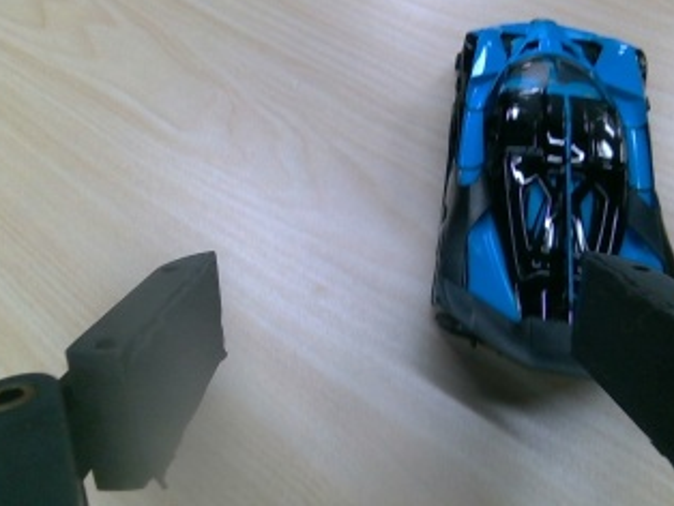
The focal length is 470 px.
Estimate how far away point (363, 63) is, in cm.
20.7
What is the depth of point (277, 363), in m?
0.146
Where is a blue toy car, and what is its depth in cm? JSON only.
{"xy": [550, 191], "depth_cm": 13.5}
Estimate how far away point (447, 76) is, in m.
0.200
